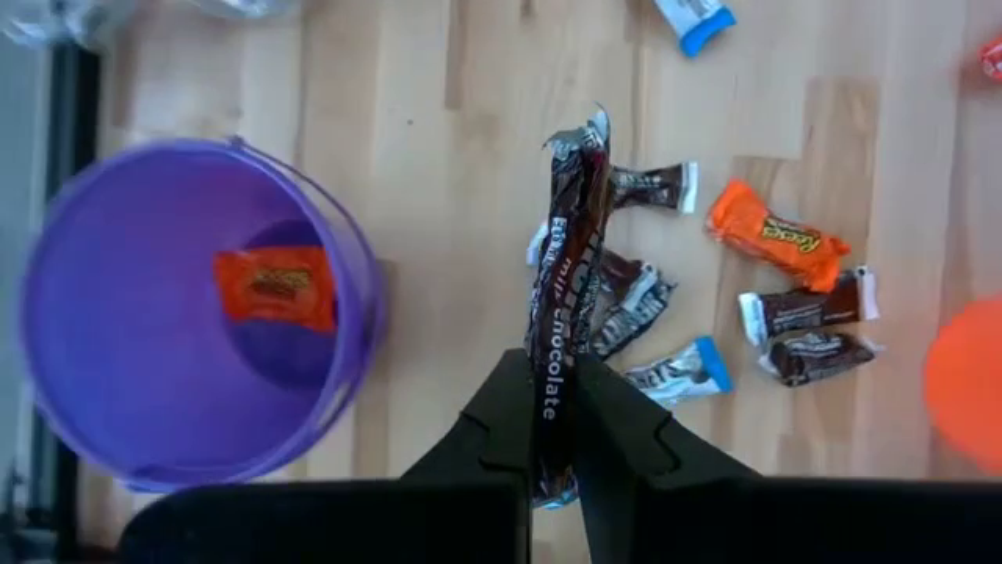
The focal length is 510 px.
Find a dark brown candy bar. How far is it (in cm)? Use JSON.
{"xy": [808, 357], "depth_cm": 28.9}
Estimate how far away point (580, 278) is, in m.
0.093
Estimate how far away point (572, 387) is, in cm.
9.0
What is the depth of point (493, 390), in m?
0.086
